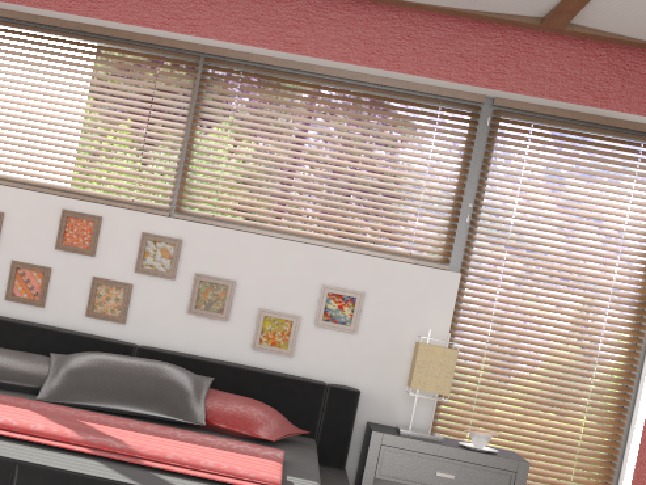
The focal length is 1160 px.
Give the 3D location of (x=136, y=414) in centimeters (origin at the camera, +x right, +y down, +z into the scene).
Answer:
(-77, 71, 473)

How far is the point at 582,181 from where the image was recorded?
6.01 meters

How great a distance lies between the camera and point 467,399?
590cm

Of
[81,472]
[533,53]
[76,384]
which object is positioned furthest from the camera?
[533,53]

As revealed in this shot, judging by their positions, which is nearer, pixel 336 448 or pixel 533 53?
pixel 336 448

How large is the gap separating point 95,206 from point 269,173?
3.04 feet

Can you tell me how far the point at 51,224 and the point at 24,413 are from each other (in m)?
1.88

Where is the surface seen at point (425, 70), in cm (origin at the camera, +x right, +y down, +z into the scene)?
(49, -83, 578)

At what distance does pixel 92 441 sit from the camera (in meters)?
3.66

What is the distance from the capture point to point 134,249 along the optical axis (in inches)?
221

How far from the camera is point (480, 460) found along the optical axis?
203 inches

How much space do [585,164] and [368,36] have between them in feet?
4.08

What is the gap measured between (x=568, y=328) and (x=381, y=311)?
974 mm

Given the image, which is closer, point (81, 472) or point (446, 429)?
point (81, 472)

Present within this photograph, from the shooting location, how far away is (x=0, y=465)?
10.8ft

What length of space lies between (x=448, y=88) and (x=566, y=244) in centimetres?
98

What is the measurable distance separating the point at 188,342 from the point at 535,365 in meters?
1.73

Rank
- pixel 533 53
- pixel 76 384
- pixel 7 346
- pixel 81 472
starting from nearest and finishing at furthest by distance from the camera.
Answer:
pixel 81 472
pixel 76 384
pixel 7 346
pixel 533 53

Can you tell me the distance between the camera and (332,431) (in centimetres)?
540

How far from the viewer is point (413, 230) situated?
5.99m

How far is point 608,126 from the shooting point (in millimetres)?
5997

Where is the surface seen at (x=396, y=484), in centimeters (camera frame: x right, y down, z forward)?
(35, 116, 558)

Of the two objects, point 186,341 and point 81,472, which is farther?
point 186,341
